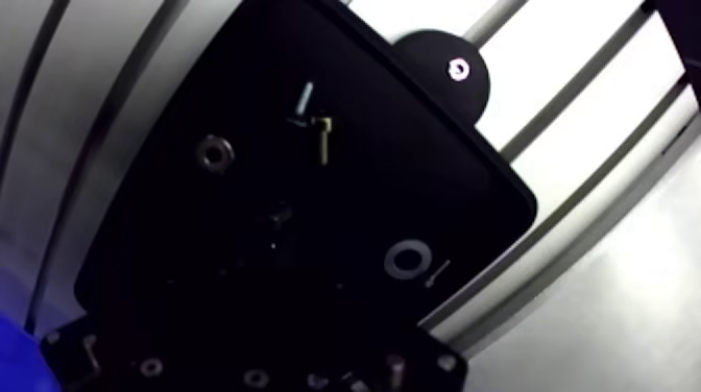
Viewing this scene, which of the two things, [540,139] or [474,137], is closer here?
[474,137]

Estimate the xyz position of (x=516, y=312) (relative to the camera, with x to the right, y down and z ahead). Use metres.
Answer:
(0.098, 0.060, 0.209)

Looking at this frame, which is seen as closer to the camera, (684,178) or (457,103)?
(457,103)

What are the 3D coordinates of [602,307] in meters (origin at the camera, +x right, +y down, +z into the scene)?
(0.164, 0.064, 0.212)

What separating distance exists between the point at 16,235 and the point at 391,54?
0.230m

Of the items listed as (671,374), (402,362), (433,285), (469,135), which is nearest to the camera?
(402,362)

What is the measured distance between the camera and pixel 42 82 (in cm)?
13.9

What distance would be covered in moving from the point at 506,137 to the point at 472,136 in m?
0.033

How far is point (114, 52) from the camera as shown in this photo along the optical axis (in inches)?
5.42

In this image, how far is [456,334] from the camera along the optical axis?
0.745 feet

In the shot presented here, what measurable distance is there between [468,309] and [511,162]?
9.1 centimetres

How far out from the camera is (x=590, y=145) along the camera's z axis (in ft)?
0.551

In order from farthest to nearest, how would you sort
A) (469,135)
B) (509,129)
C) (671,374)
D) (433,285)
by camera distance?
1. (671,374)
2. (433,285)
3. (509,129)
4. (469,135)

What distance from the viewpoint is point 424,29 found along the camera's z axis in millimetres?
139

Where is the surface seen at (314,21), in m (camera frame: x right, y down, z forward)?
(-0.012, -0.068, 0.136)

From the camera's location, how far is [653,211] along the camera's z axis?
0.179m

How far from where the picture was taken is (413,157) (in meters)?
0.164

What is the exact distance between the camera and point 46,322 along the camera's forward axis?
21.5cm

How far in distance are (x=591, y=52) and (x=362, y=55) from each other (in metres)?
0.105

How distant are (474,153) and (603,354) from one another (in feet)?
0.671

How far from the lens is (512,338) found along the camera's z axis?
0.716ft

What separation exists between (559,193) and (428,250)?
74 millimetres

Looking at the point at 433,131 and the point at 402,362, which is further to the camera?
the point at 433,131
